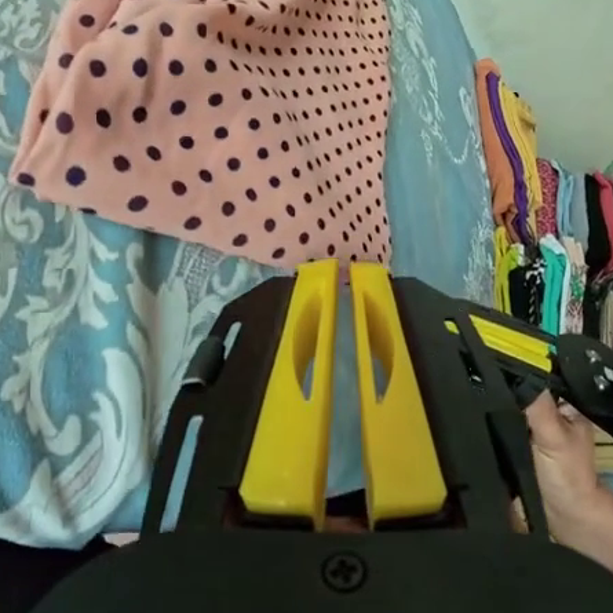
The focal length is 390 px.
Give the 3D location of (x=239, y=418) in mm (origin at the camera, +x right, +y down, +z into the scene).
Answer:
(-14, 23, 78)

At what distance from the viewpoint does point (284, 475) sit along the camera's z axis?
0.068 m

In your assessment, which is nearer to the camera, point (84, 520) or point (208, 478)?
point (208, 478)

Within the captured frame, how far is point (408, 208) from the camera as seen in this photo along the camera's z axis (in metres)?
0.424

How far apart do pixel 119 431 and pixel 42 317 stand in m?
0.056

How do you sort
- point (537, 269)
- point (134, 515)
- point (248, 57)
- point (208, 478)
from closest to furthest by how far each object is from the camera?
1. point (208, 478)
2. point (134, 515)
3. point (248, 57)
4. point (537, 269)

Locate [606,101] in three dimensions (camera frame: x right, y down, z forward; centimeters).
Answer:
(103.4, -70.4, 96.0)

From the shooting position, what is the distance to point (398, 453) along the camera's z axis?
0.070m

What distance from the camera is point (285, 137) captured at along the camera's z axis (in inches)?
8.07

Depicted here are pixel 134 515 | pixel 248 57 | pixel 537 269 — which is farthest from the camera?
pixel 537 269

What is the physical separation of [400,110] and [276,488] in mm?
481

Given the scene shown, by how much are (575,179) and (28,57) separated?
1.607 m

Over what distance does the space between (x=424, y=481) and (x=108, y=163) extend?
0.150 meters

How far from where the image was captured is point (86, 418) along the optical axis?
0.461 feet

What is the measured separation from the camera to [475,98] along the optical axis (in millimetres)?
821

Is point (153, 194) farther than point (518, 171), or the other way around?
point (518, 171)

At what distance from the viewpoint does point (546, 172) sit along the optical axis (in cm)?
117.6

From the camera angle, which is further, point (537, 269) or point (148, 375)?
point (537, 269)

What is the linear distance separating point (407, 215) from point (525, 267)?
0.497m

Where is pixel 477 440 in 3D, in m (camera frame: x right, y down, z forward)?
(0.034, 0.027, 0.070)

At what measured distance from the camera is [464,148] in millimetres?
684

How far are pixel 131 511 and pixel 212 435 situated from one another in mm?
116

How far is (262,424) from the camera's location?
0.252ft
